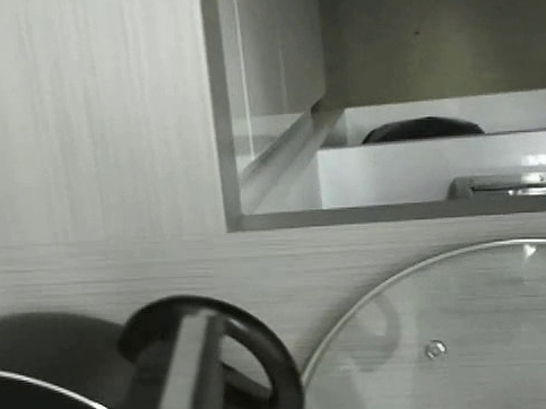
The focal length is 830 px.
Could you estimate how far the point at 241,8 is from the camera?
Roughly 45.3 cm.

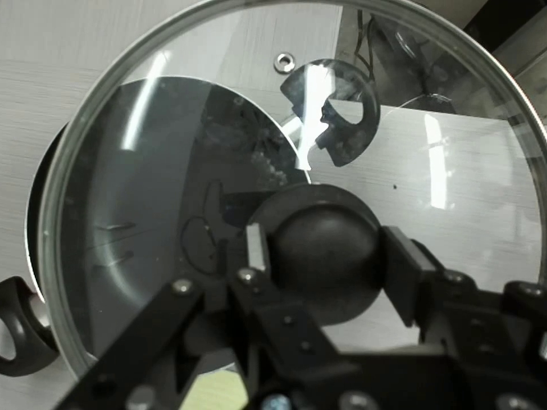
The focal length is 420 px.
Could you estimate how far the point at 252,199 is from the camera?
Roughly 20.9 cm.

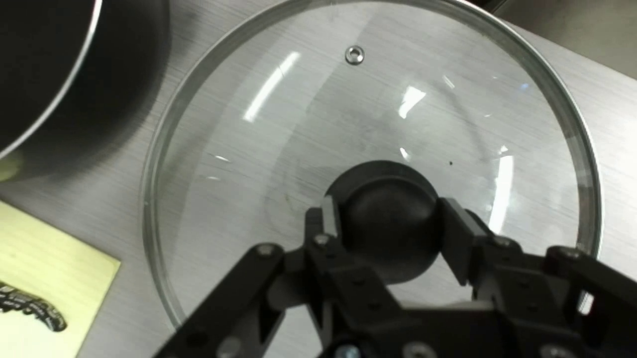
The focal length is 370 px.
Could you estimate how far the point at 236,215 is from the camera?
Roughly 29.0 cm.

